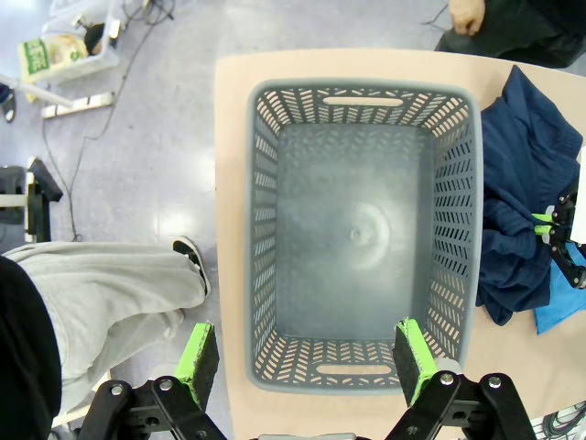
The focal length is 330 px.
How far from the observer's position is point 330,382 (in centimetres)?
31.0

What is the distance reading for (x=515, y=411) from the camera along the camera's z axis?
2.80 inches

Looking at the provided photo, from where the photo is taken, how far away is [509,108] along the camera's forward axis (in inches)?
12.73

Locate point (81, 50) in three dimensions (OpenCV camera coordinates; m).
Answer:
(-1.098, -0.884, 1.313)

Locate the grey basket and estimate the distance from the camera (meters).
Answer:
[357, 230], 0.407 meters

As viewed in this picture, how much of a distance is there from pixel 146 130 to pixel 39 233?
0.783 m

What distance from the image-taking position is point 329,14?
1.216 metres

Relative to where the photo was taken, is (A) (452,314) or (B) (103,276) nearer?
(A) (452,314)

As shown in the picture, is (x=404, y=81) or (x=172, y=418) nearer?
(x=172, y=418)

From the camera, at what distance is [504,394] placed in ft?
0.258

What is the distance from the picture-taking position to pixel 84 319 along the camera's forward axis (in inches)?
19.66

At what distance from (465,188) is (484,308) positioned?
0.207 meters

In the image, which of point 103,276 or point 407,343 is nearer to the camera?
point 407,343

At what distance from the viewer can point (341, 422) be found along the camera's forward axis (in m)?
0.430

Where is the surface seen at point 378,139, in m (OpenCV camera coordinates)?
(0.108, -0.102, 0.398)

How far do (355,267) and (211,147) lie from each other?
1.030m

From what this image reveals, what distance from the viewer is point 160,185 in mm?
1319

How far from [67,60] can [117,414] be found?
73.62 inches
